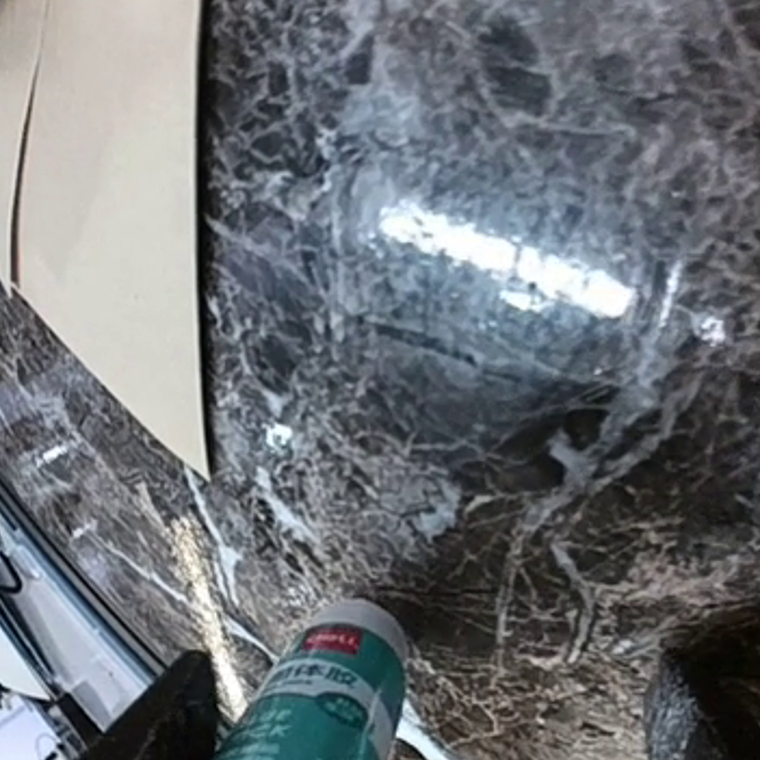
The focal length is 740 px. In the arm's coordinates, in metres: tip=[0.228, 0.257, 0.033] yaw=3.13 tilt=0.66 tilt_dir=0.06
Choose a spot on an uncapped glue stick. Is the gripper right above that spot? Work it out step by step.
Uncapped glue stick: pixel (310, 713)
Spot straight below the gripper: (432, 689)
Gap right in the picture ~ -0.011 m
Gap up in the picture ~ -0.002 m
Picture right, in the arm's axes = (cos(yaw), sin(yaw)) = (cos(3.13), sin(3.13)) = (-1.000, 0.012)
Picture up, in the arm's axes = (-sin(yaw), cos(yaw)) = (-0.012, -1.000)
Move = gap right * picture right + gap up * picture up = -0.011 * (-1.000, 0.012) + (-0.002) * (-0.012, -1.000) = (0.011, 0.002) m
Goal = tip + move = (0.228, 0.257) + (0.011, 0.002) = (0.239, 0.259) m
Length of the move = sqrt(0.011**2 + 0.002**2) = 0.011 m
Lined up (within 0.02 m)? 0.011 < 0.02, so yes
